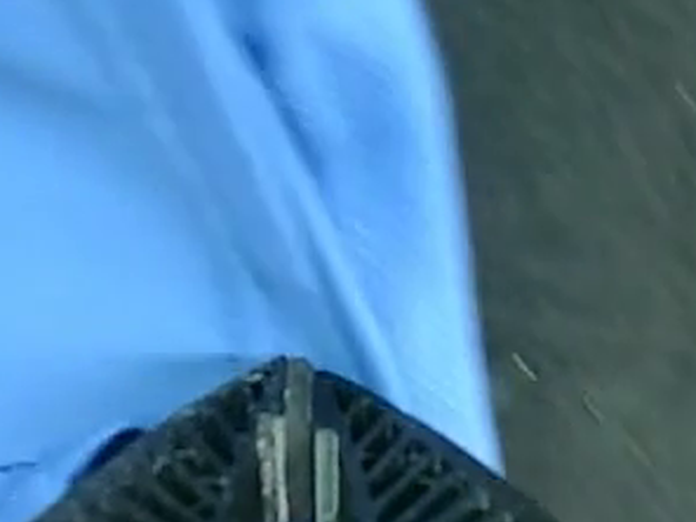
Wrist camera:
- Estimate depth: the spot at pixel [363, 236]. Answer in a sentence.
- From where the picture was taken, the spot at pixel [363, 236] is about 0.138m away.
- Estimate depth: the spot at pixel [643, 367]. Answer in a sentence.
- From where the picture was taken, the spot at pixel [643, 367] is about 0.155m away.
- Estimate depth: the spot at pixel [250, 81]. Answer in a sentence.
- From where the picture was taken, the spot at pixel [250, 81] is about 0.134m away.
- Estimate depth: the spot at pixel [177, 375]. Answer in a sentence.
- From where the picture was taken, the spot at pixel [177, 375] is about 0.148m away.
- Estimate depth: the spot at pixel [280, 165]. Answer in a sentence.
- From where the picture was taken, the spot at pixel [280, 165] is about 0.137m away.
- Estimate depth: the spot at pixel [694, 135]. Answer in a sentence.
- From where the picture was taken, the spot at pixel [694, 135] is about 0.142m away.
